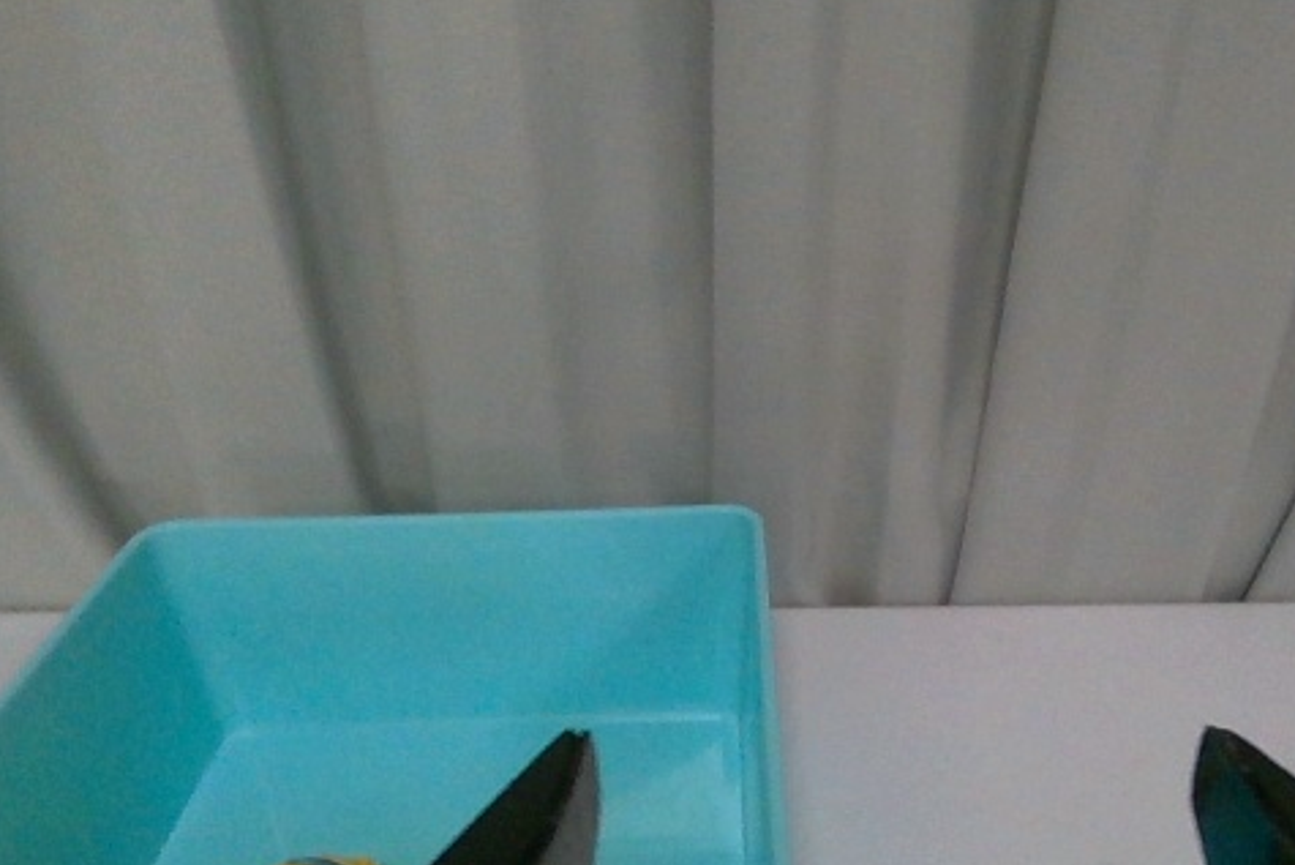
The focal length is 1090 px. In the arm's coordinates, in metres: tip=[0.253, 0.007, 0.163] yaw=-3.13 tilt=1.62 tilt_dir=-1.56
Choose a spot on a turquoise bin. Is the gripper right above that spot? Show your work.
Turquoise bin: at (767, 740)
Where the gripper would land: below the image
Offset right in the image ≈ -0.009 m
Offset up in the image ≈ 0.169 m
Image right, in the arm's axes = (cos(yaw), sin(yaw)) = (cos(-3.13), sin(-3.13)) = (-1.000, -0.012)
Image up, in the arm's axes = (-sin(yaw), cos(yaw)) = (0.012, -1.000)
Move = offset right × image right + offset up × image up = -0.009 × (-1.000, -0.012) + 0.169 × (0.012, -1.000) = (0.011, -0.169) m
Target = tip + move = (0.253, 0.007) + (0.011, -0.169) = (0.264, -0.162) m
Length of the move = √(0.011² + (-0.169)²) = 0.169 m
Lined up (within 0.02 m)? 0.169 ≥ 0.02, so no
